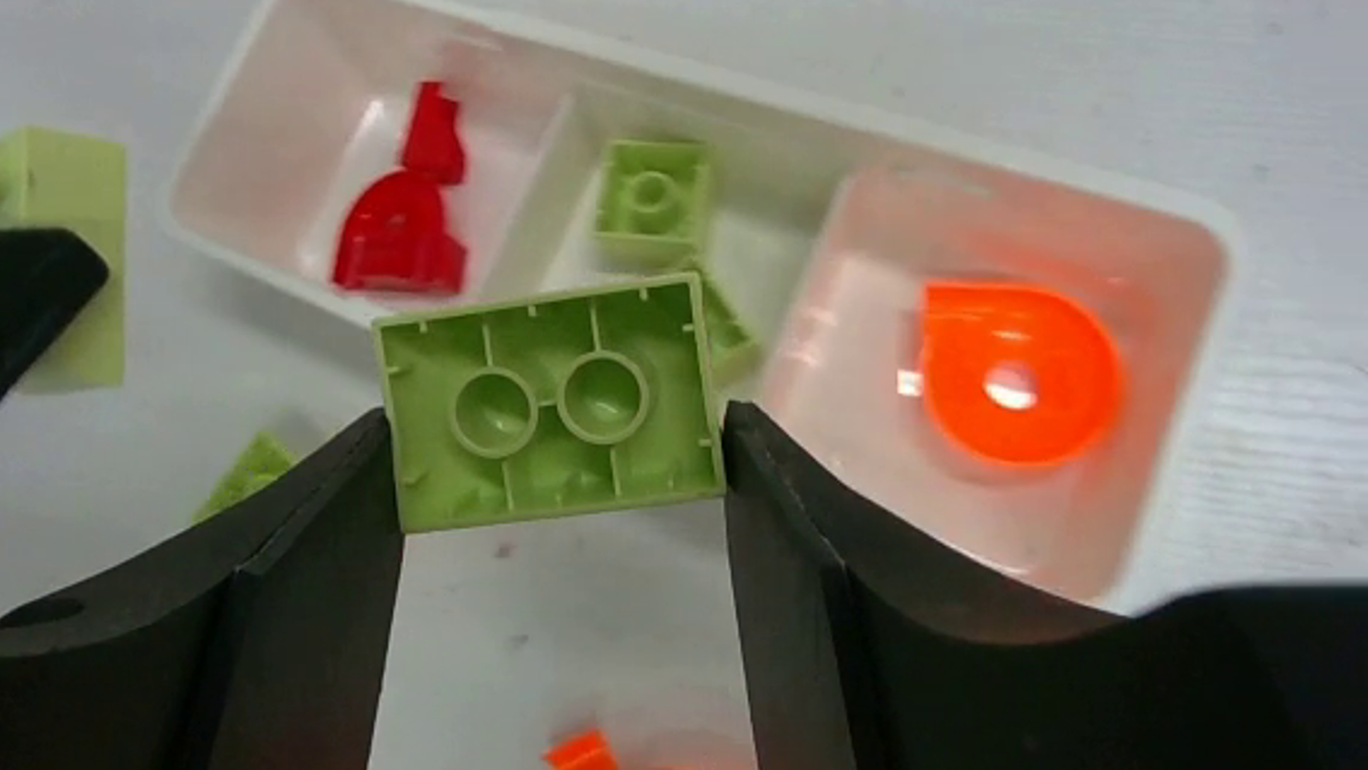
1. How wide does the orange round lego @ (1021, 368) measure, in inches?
Approx. 1.8 inches
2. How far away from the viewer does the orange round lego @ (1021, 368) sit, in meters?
Approx. 0.247 meters
